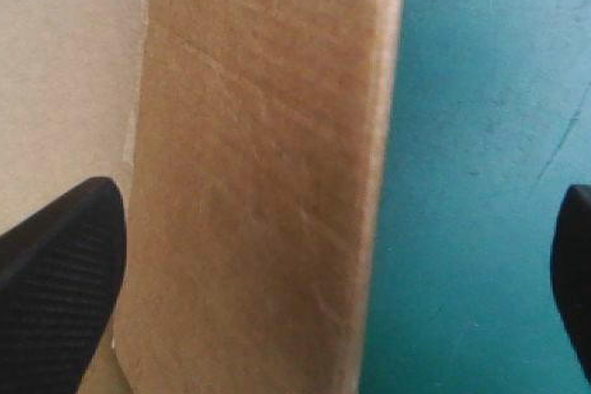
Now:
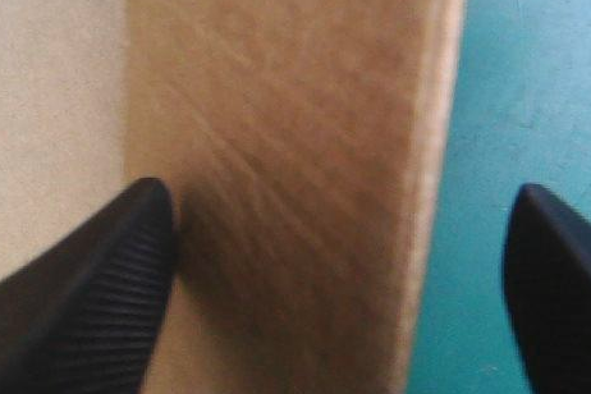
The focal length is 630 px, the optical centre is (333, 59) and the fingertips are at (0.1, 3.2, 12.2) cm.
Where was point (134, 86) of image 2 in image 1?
[153, 55]
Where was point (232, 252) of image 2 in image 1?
[240, 161]
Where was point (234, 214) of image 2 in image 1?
[243, 129]
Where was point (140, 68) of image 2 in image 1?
[159, 38]
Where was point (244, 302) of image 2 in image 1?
[250, 197]
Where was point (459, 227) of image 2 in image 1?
[443, 191]
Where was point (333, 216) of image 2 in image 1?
[323, 98]
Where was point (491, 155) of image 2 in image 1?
[469, 128]
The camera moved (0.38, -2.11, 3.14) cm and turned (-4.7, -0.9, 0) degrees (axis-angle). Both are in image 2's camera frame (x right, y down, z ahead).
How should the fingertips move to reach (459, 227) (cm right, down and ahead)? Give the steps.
Same point in image 1: (443, 191)
Lens distortion: small
Without the rotation = (443, 191) rotated by (4.7, 0.9, 0) degrees = (452, 138)
Parallax in y = 138 - 227 = -89 px
Pixels from centre = 138 - 59 = 79 px
Depth = (focal length * move down - pixels from centre * move ahead) / parallax = (630 * (-2.11) - 79 * 3.14) / (-89) = (-1329.3 - 248.06) / (-89) = -1577.36 / (-89) = 17.7 cm
Right of the camera = (x - centre x) * depth / focal length = (459 - 333) * 17.7 / 630 = 3.5 cm
Down from the camera = (y - centre y) * depth / focal length = (227 - 59) * 17.7 / 630 = 4.7 cm
From the fingertips = (right, down, depth) - fingertips = (3.5, 4.7, 17.7) - (0.1, 3.2, 12.2) = (3.4, 1.5, 5.5) cm
Would closing now pinch that exact spot? no
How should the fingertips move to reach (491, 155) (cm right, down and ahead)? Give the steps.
Same point in image 1: (469, 128)
Lens distortion: small
Without the rotation = (469, 128) rotated by (4.7, 0.9, 0) degrees = (479, 76)
Parallax in y = 76 - 155 = -79 px
Pixels from centre = 76 - 59 = 17 px
Depth = (focal length * move down - pixels from centre * move ahead) / parallax = (630 * (-2.11) - 17 * 3.14) / (-79) = (-1329.3 - 53.38) / (-79) = -1382.68 / (-79) = 17.5 cm
Right of the camera = (x - centre x) * depth / focal length = (491 - 333) * 17.5 / 630 = 4.4 cm
Down from the camera = (y - centre y) * depth / focal length = (155 - 59) * 17.5 / 630 = 2.7 cm
From the fingertips = (right, down, depth) - fingertips = (4.4, 2.7, 17.5) - (0.1, 3.2, 12.2) = (4.3, -0.5, 5.3) cm
Would closing now pinch that exact spot? no
